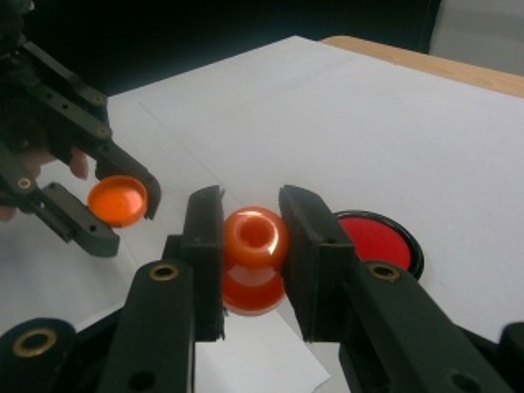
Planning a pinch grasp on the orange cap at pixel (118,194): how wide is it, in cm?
Probably around 2.5 centimetres.

